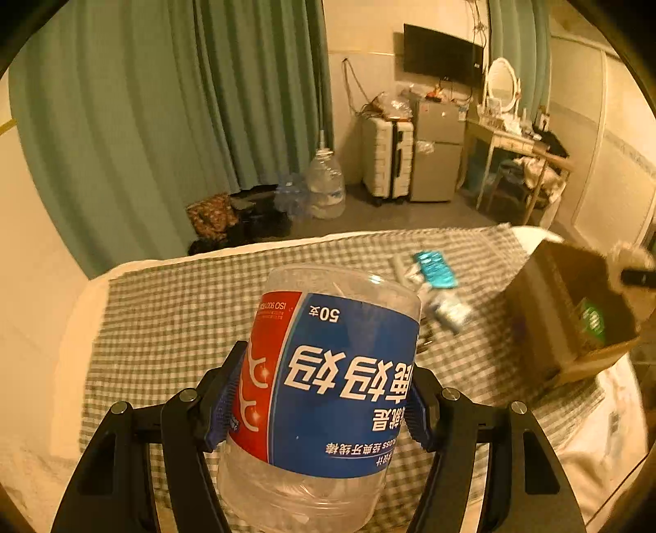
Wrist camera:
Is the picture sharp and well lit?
The room is evenly lit and mostly clear, though the wide lens distorts it and darkens the corners.

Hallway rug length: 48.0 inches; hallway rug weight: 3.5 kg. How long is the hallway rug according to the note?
48.0 inches

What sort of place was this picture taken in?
A lived-in bedroom or similar room

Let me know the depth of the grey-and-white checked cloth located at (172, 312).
17.2 inches

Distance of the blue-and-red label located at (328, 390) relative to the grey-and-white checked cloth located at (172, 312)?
18.6 inches

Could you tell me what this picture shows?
A black gripper is around a clear plastic container with a blue-and-red label, above a checked cloth, with a cardboard box to the right and curtains, a suitcase and a wall-mounted screen in the background.

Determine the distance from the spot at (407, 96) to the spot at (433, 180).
25.8 inches

